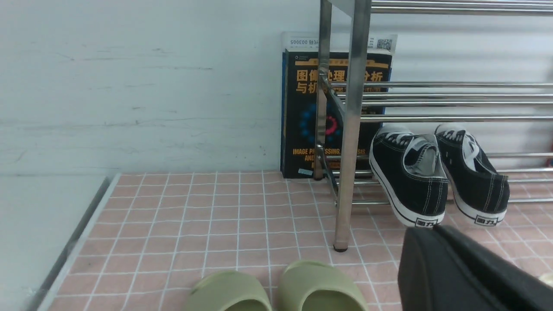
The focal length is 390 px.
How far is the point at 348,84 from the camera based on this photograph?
49.2cm

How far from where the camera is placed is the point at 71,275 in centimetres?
55.9

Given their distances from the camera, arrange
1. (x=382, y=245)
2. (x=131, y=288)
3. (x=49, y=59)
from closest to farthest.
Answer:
(x=131, y=288), (x=382, y=245), (x=49, y=59)

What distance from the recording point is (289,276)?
0.495 m

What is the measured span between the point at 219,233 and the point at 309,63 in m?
0.350

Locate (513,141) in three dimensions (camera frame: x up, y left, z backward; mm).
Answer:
(44, -541, -904)

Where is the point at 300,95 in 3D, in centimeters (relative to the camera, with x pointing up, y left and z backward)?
(12.5, -4.3, -74.9)

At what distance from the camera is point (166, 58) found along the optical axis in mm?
743

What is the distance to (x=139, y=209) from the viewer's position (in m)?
0.709

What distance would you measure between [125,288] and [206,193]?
0.845 feet

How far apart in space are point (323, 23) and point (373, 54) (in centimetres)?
12.1

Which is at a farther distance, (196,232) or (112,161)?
(112,161)

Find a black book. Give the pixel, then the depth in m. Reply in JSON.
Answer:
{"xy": [303, 108], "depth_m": 0.759}

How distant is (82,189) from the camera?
77.7 centimetres

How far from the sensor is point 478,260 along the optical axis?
0.096 m

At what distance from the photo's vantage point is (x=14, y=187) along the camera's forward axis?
77.9cm

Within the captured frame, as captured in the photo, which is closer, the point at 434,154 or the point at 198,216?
the point at 434,154

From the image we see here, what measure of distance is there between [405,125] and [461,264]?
2.341 ft
